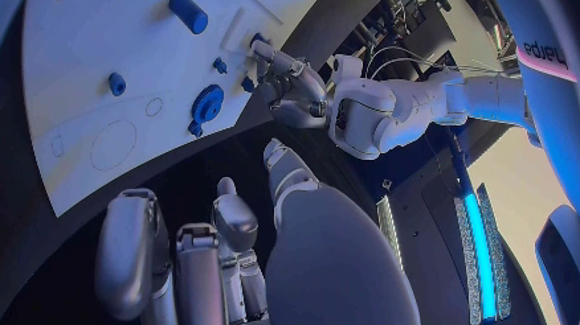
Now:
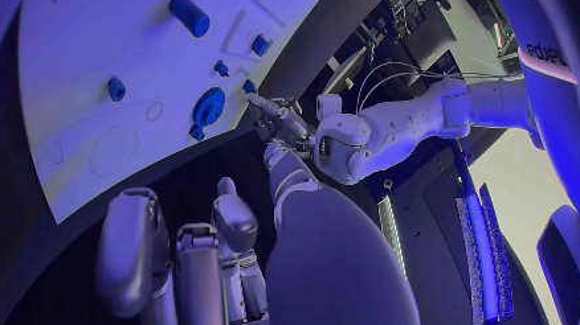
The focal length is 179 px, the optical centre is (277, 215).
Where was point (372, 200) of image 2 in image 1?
[371, 200]
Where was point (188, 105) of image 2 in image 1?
[187, 101]
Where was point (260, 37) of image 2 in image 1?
[258, 35]
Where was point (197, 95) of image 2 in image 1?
[196, 92]
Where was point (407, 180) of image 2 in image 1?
[405, 180]
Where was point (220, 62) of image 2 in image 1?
[219, 59]
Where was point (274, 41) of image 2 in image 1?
[273, 39]
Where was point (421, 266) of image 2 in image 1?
[419, 266]
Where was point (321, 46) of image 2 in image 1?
[319, 45]
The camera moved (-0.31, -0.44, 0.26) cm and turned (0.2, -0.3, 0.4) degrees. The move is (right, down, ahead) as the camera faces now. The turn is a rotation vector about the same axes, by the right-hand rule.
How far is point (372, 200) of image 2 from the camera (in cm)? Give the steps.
Same point in image 1: (371, 200)
Lens distortion: too large to triangulate
Estimated depth ≈ 251.4 cm
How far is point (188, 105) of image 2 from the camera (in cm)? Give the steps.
Same point in image 1: (187, 101)
Lens distortion: too large to triangulate
Estimated depth ≈ 22.3 cm
